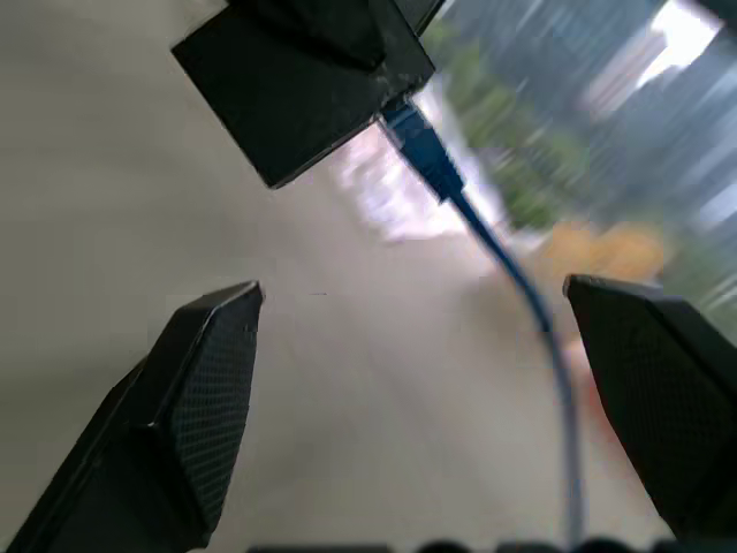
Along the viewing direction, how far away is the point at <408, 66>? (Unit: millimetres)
124 millimetres
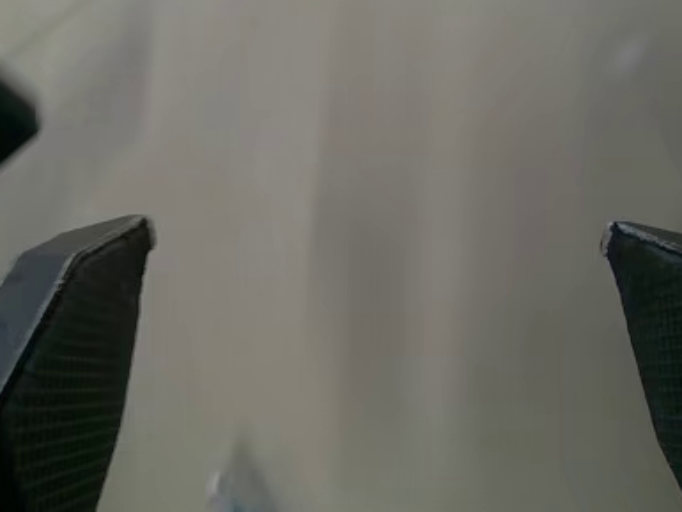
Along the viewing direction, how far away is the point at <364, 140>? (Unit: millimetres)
171 millimetres
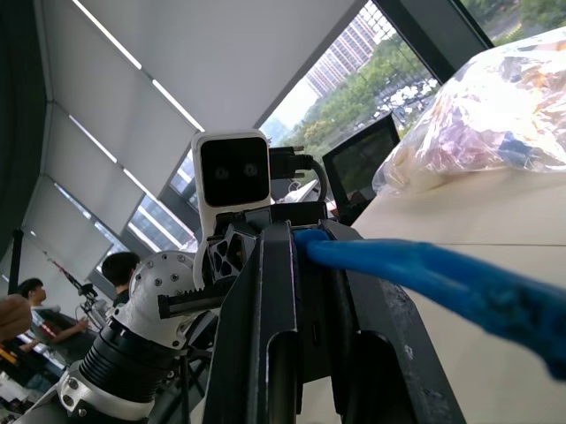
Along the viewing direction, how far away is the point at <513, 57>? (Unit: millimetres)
439 millimetres
